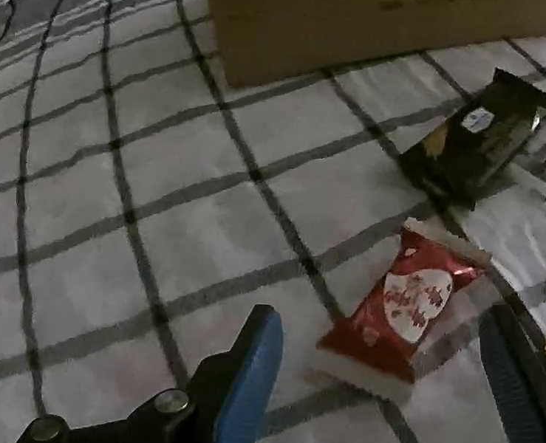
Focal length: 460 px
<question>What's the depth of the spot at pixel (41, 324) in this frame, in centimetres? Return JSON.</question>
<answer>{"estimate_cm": 17.0}</answer>
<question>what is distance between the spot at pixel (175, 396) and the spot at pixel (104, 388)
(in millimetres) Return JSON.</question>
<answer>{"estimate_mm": 84}</answer>
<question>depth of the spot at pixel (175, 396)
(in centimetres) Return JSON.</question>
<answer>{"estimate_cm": 8.4}</answer>
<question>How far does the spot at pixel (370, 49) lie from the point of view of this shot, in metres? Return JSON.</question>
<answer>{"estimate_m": 0.229}</answer>
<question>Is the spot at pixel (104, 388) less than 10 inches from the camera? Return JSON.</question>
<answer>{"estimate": true}</answer>
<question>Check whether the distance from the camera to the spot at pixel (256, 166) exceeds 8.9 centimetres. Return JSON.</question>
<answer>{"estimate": true}</answer>
